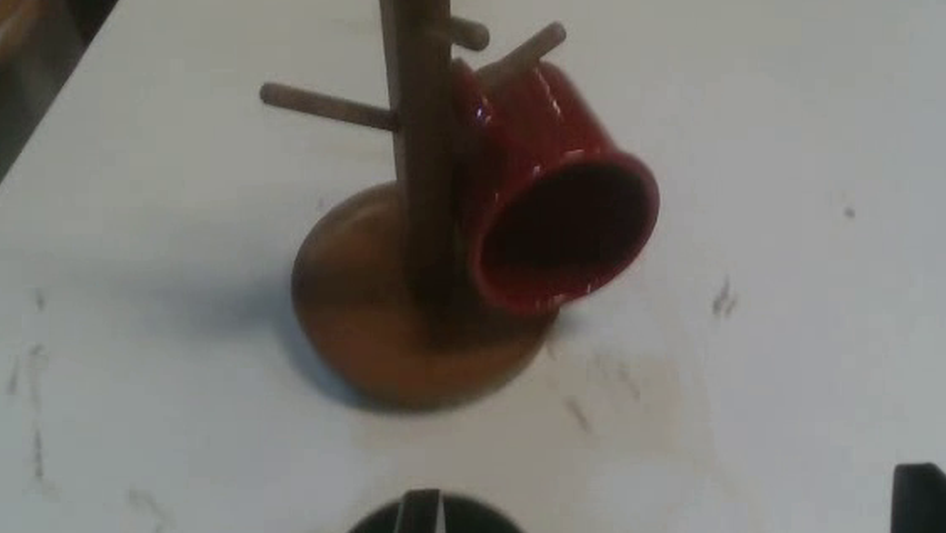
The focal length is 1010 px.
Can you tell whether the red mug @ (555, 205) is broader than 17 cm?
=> no
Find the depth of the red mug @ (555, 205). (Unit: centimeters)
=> 52.9
